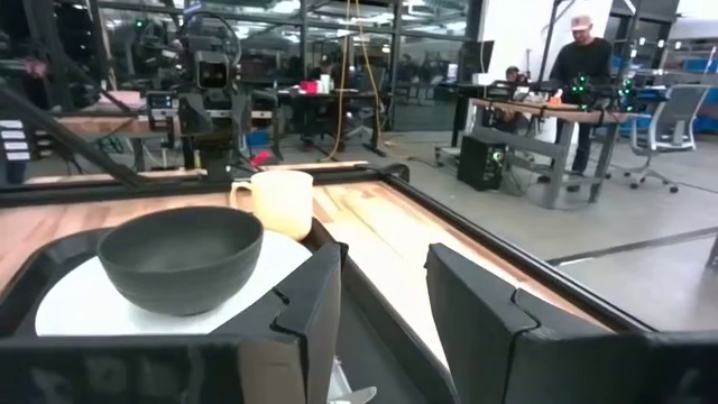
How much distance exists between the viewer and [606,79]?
10.473ft

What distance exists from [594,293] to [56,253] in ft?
2.118

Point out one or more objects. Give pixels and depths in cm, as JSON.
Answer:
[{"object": "cup", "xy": [281, 202], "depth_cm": 49.3}, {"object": "bowl", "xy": [180, 255], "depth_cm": 39.9}]

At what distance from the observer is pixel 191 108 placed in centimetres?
50.9

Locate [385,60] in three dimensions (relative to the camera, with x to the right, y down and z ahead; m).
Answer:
(0.370, -1.842, 4.773)

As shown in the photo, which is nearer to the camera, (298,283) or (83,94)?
(298,283)

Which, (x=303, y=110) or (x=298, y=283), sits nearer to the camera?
(x=298, y=283)

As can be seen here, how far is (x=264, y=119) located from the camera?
0.594 metres

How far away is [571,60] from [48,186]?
3.839 meters

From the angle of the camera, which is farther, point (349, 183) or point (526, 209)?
point (526, 209)

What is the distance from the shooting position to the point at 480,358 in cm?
7.4

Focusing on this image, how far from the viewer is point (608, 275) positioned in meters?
2.192

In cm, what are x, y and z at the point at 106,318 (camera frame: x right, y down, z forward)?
(-23.7, 11.1, 34.2)

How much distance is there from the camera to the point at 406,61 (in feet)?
16.376

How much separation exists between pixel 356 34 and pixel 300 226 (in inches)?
179.25

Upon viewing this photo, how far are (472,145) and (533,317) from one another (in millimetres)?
3962

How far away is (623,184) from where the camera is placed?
4.012 m

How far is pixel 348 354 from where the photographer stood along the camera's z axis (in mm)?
326
